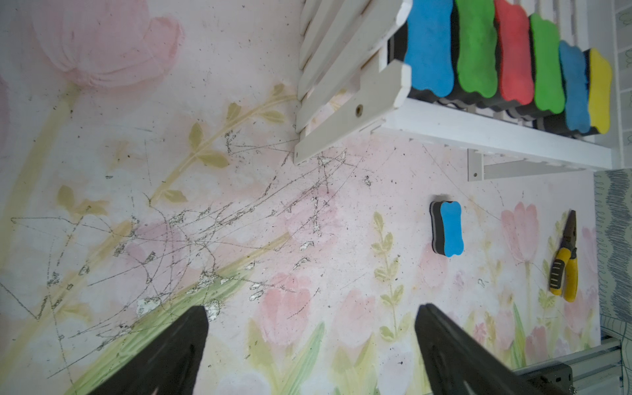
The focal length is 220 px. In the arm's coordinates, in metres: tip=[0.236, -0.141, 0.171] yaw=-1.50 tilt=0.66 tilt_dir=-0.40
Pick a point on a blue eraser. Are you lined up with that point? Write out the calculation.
Blue eraser: at (444, 210)
Where the gripper would land if lowered vertically: (264, 257)
Error right in the picture ~ 0.243 m
Error up in the picture ~ 0.050 m
Picture right, in the arm's axes = (cos(yaw), sin(yaw)) = (cos(-1.50), sin(-1.50)) = (0.071, -0.997)
Picture up, in the arm's axes = (-sin(yaw), cos(yaw)) = (0.997, 0.071)
Move = error right * picture right + error up * picture up = 0.243 * (0.071, -0.997) + 0.050 * (0.997, 0.071) = (0.067, -0.239) m
New position = tip + move = (0.236, -0.141) + (0.067, -0.239) = (0.303, -0.380) m
Distance to move = sqrt(0.067**2 + (-0.239)**2) = 0.248 m
Lined up (within 0.02 m)? 0.248 >= 0.02, so no
